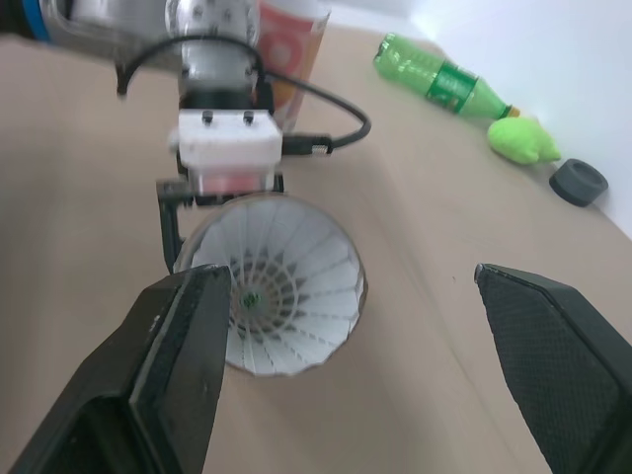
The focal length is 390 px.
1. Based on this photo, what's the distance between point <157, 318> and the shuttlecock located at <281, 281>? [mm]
Around 99 millimeters
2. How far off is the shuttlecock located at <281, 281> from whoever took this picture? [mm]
Around 165 millimeters
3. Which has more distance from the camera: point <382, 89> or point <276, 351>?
Point <382, 89>
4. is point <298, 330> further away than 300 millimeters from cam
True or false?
False
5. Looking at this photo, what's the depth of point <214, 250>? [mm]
Around 144 millimeters
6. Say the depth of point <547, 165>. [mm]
Around 593 millimeters
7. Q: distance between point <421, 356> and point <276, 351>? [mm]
Around 180 millimeters
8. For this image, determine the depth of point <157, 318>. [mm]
Around 66 millimeters
